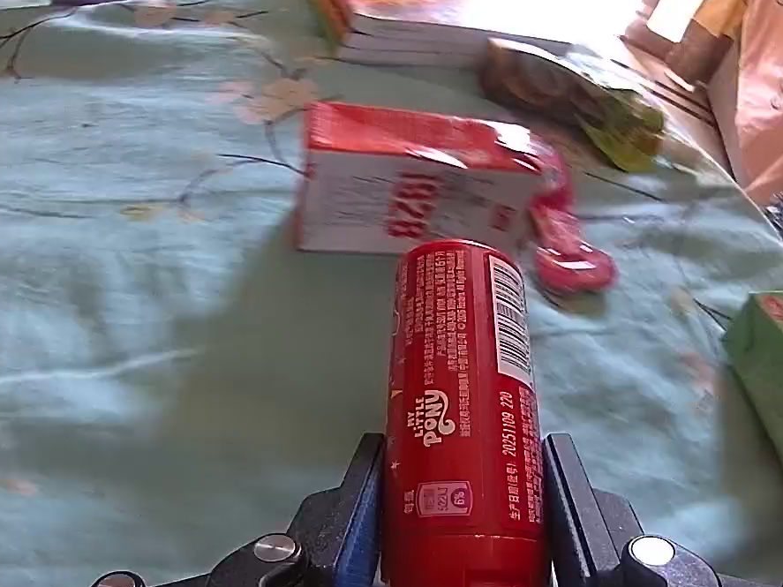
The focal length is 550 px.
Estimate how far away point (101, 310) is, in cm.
15.3
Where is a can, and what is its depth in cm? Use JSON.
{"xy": [465, 557], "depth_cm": 8.7}
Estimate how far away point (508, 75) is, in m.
0.281
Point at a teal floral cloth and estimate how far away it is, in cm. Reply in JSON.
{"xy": [63, 349], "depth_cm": 14.0}
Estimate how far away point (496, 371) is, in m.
0.110
